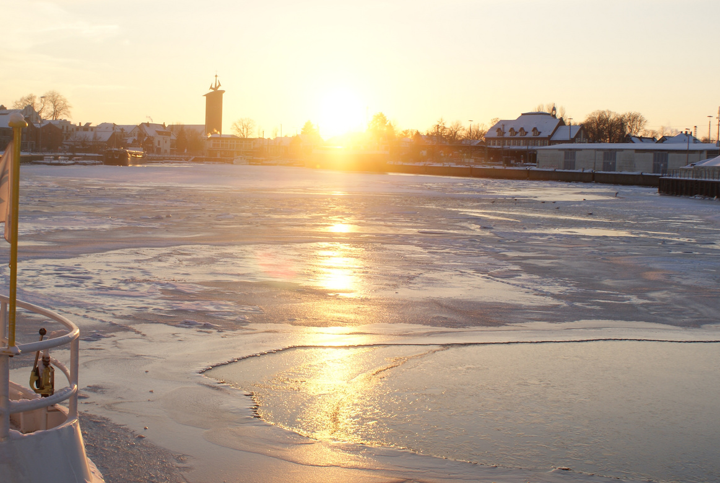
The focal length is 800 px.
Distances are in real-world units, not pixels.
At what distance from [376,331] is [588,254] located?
464 inches

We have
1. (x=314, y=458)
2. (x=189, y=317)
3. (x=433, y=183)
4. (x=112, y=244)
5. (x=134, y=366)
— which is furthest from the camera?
(x=433, y=183)

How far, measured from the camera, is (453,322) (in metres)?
11.8

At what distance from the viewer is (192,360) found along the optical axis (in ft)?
30.0

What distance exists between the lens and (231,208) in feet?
116

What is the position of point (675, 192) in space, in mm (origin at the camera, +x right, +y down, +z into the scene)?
(24819, -3820, 65263)

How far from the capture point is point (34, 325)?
10.5m

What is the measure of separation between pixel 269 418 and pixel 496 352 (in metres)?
3.81

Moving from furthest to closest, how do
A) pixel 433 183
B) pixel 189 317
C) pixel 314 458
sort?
pixel 433 183 → pixel 189 317 → pixel 314 458

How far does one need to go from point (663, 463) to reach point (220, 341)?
5.55 m

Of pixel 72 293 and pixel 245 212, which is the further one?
pixel 245 212

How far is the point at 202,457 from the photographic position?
20.6ft

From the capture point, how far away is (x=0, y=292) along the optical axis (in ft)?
40.7

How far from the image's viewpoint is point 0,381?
365 cm

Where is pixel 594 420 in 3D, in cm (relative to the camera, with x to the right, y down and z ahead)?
(221, 169, 767)

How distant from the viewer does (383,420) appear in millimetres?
7405

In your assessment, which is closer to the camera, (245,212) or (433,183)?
(245,212)

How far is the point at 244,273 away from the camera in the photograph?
51.8 feet

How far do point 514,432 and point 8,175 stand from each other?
5080 millimetres

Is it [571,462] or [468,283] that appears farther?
[468,283]

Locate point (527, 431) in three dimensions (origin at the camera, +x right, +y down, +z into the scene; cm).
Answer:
(149, 170, 723)

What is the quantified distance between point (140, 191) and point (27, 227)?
82.3ft

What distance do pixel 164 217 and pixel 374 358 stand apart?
20480mm
